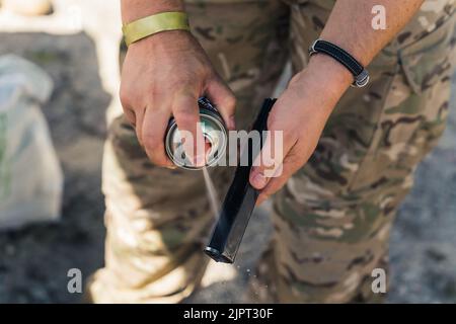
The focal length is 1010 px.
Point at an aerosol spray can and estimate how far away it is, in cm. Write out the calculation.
Position in the image: (209, 134)
Opposite edges: (171, 160), (222, 118)
Apparent span = √((222 - 171)² + (160 - 118)²) = 66 px
Actual span ≈ 6.2 cm
Distance = focal length × actual span / apparent span = 1010 × 6.2 / 66 = 94.9 cm
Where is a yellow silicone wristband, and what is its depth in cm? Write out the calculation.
Position in the image: (154, 25)
Opposite edges: (124, 33), (187, 17)
Apparent span = √((187 - 124)² + (33 - 17)²) = 65 px
Actual span ≈ 6.7 cm
Distance = focal length × actual span / apparent span = 1010 × 6.7 / 65 = 104.1 cm
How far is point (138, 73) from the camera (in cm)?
100.5
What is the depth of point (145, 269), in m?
1.345
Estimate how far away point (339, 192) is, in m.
1.242
